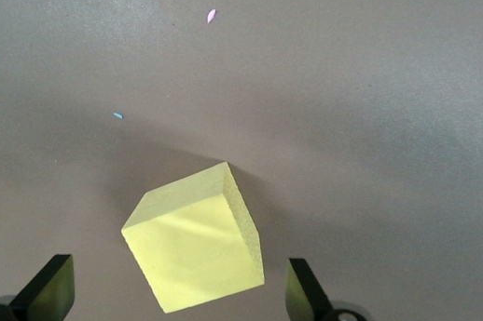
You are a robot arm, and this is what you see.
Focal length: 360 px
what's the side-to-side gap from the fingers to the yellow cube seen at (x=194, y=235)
0.005 m to the right
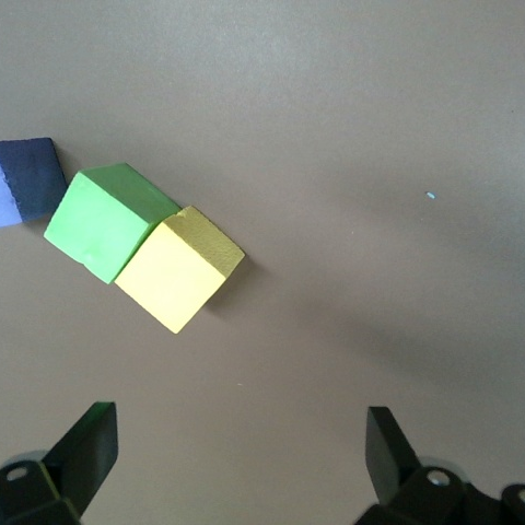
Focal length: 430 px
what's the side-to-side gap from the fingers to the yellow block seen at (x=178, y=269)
0.053 m to the left
